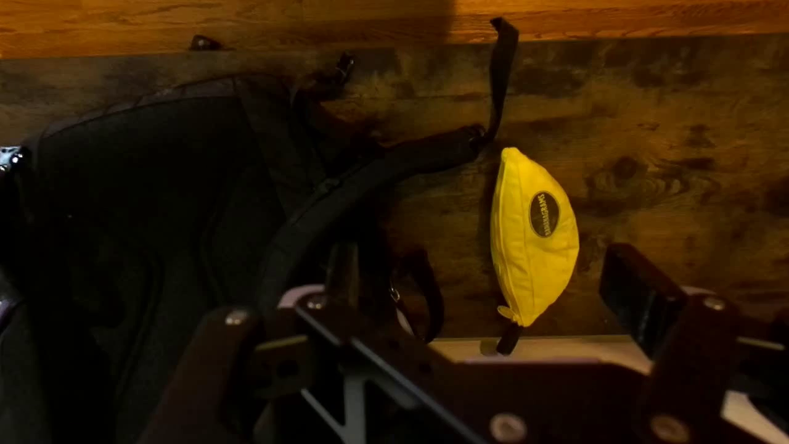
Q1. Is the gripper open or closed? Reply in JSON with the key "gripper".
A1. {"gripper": "open"}

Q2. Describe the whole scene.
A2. A black backpack with padded straps lies on the left side of a dark, wood-grained surface, and a curved yellow pouch with a dark round patch rests to its right. A strip of lighter orange-brown wood runs along the top. Dark gripper parts with visible screws fill the bottom of the view.

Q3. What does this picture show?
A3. A gripper is held over a dark wooden surface with a yellow zippered pouch and a black backpack on it.

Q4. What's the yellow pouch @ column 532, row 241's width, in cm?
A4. Just about 9.3cm.

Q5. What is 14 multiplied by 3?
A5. 14 multiplied by 3 is 42.

